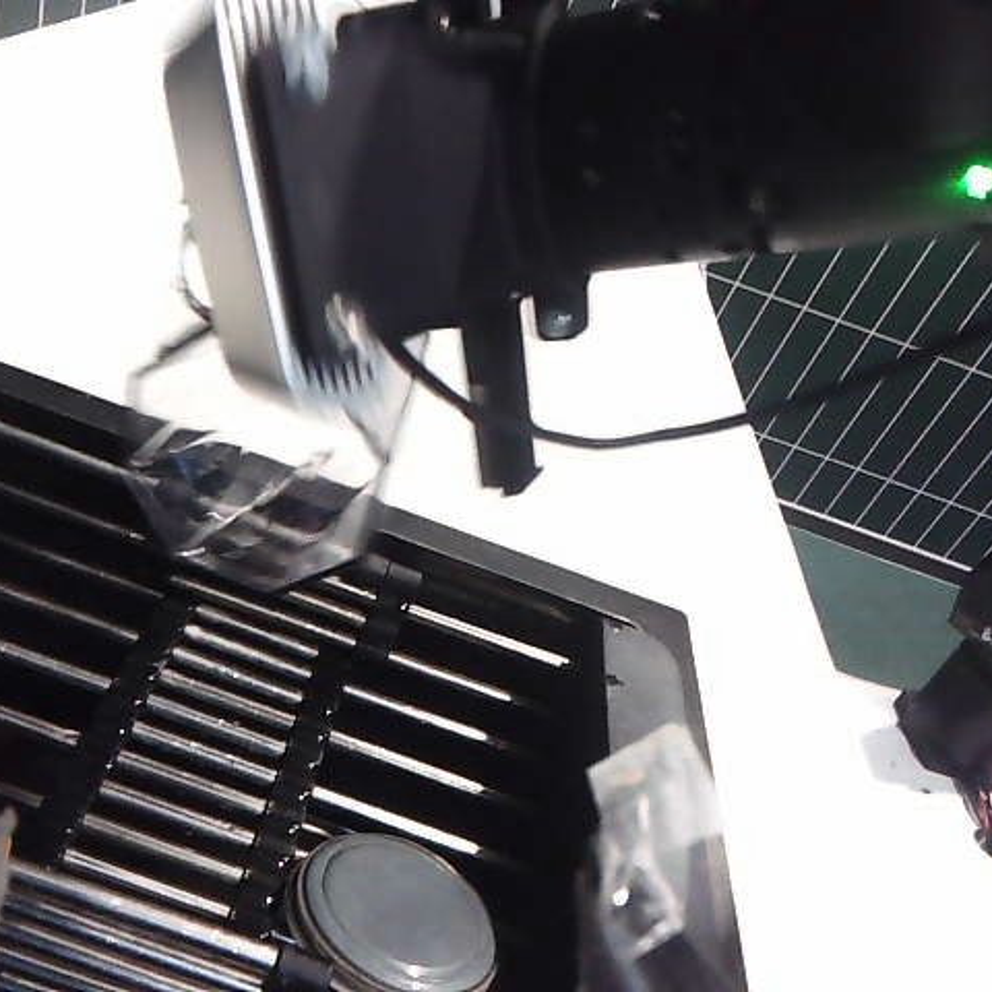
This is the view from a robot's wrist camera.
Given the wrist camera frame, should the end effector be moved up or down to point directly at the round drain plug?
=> down
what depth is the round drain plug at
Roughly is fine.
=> 34 cm
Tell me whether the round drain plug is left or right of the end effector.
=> right
